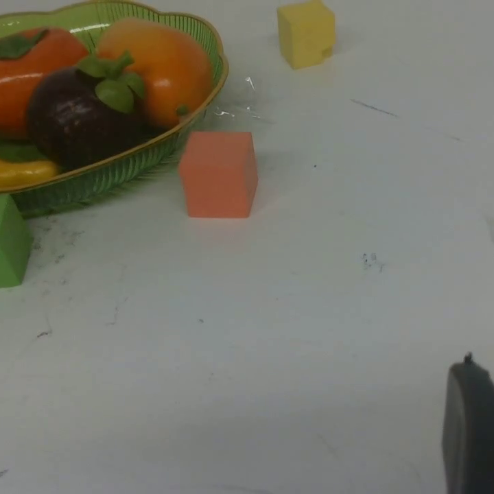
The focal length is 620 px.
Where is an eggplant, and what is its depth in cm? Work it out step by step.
Position in the image: (84, 110)
Endpoints: (29, 136), (143, 87)
Span in pixels = √((143 − 29)² + (136 − 87)²) = 124 px
Physical span ≈ 7.4 cm
Distance = focal length × physical span / span in pixels = 620 × 7.4 / 124 = 37.0 cm
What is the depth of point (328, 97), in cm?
47.0
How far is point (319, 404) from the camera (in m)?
0.276
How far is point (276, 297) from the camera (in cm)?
32.4
